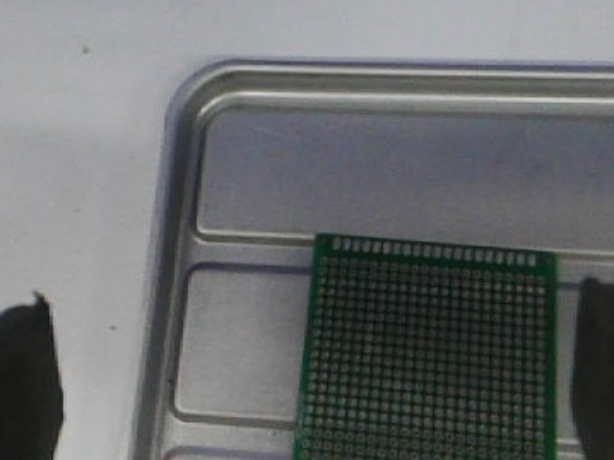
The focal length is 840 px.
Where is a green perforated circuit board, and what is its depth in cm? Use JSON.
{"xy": [425, 454], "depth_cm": 19.9}
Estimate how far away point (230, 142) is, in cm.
23.2
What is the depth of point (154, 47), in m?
0.248
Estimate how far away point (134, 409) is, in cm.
20.8
